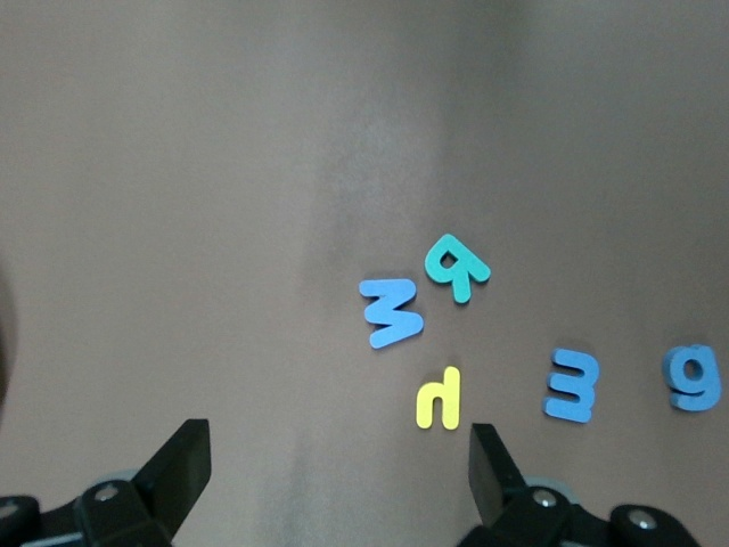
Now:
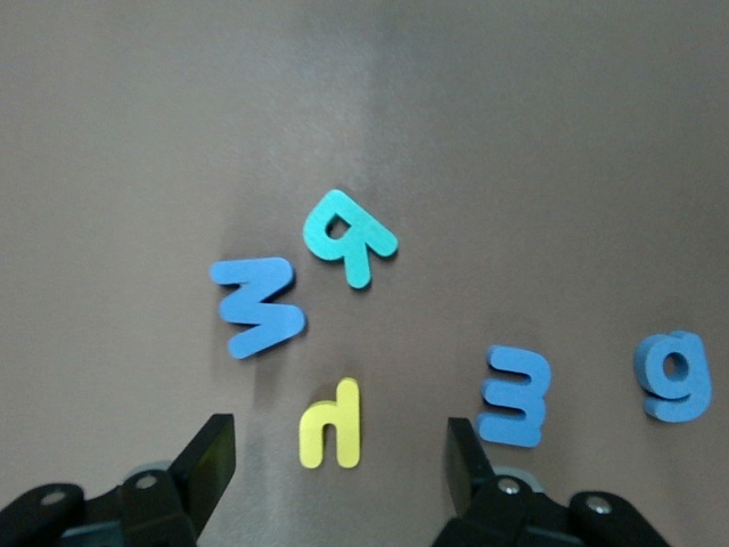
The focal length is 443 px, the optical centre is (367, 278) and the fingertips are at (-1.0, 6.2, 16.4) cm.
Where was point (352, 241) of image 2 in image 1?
[458, 269]
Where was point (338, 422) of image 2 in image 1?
[444, 396]
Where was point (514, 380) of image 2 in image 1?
[571, 373]
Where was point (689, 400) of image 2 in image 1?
[704, 395]
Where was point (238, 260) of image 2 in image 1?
[378, 280]
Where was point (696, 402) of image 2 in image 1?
[709, 397]
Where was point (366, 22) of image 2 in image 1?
[468, 119]
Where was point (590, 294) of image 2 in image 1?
[629, 314]
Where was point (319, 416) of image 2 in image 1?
[430, 391]
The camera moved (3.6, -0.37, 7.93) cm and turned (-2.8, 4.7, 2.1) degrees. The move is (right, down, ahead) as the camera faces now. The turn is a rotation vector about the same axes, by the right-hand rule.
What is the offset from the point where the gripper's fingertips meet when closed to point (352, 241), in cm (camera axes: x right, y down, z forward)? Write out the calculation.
In image 1: (458, 269)
Lens distortion: small
Without the rotation = (458, 269) rotated by (2.8, -4.7, -2.1) degrees = (420, 245)
Parallax in x = 420 - 352 = 68 px
Pixels from centre = 420 - 367 = 53 px
Depth = (focal length * move right - pixels from centre * move ahead) / parallax = (443 * 3.6 - 53 * 7.93) / 68 = (1594.8 - 420.29) / 68 = 1174.51 / 68 = 17.3 cm
Right of the camera = (x - centre x) * depth / focal length = (352 - 367) * 17.3 / 443 = -0.6 cm
Down from the camera = (y - centre y) * depth / focal length = (241 - 278) * 17.3 / 443 = -1.4 cm
Offset = (right, down, depth) - fingertips = (-0.6, -1.4, 17.3) - (-1.0, 6.2, 16.4) = (0.4, -7.6, 0.9) cm
Between the fingers? no
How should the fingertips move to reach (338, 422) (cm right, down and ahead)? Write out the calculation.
In image 1: (444, 396)
Lens distortion: small
Without the rotation = (444, 396) rotated by (2.8, -4.7, -2.1) degrees = (410, 370)
Parallax in x = 410 - 338 = 72 px
Pixels from centre = 410 - 367 = 43 px
Depth = (focal length * move right - pixels from centre * move ahead) / parallax = (443 * 3.6 - 43 * 7.93) / 72 = (1594.8 - 340.99) / 72 = 1253.81 / 72 = 17.4 cm
Right of the camera = (x - centre x) * depth / focal length = (338 - 367) * 17.4 / 443 = -1.1 cm
Down from the camera = (y - centre y) * depth / focal length = (422 - 278) * 17.4 / 443 = 5.7 cm
Offset = (right, down, depth) - fingertips = (-1.1, 5.7, 17.4) - (-1.0, 6.2, 16.4) = (-0.1, -0.5, 1.0) cm
Between the fingers? maybe
